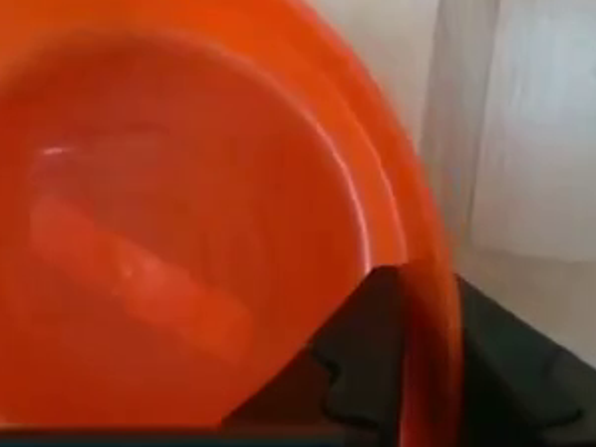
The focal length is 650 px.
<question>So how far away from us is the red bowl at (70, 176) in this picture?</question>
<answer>Roughly 14.6 cm.</answer>
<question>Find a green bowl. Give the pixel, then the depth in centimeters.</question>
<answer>I can't tell, because I don't see any green bowl.</answer>
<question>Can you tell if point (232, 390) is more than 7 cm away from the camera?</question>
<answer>Yep.</answer>
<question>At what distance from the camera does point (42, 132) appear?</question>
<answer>Roughly 14.5 cm.</answer>
